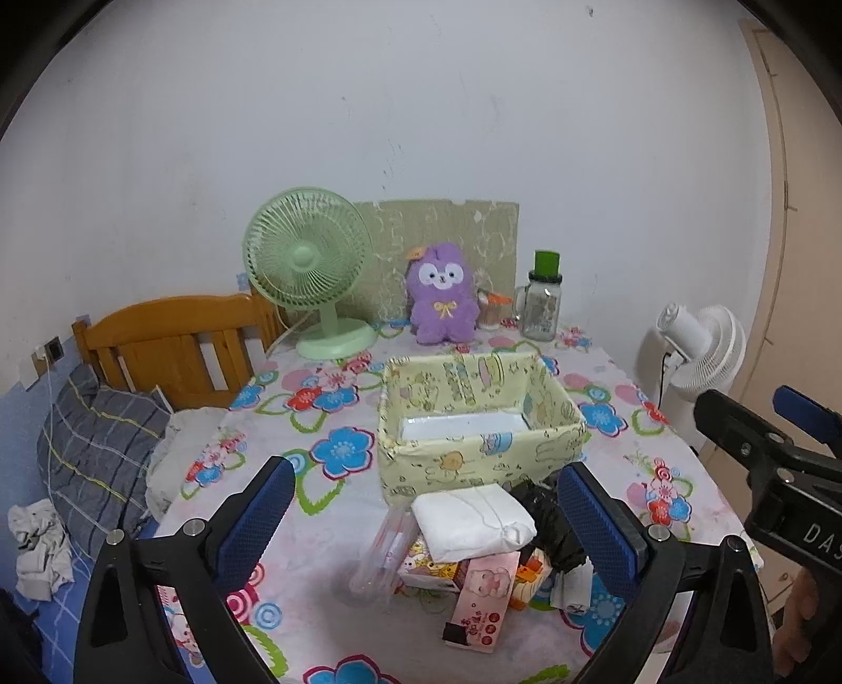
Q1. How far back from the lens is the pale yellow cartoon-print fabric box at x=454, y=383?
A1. 40.8 cm.

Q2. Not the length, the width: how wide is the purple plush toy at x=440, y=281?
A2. 12.9 cm.

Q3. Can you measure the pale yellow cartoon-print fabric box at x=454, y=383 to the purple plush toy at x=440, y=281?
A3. 29.6 cm.

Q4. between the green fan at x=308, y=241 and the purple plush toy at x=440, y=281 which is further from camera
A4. The purple plush toy.

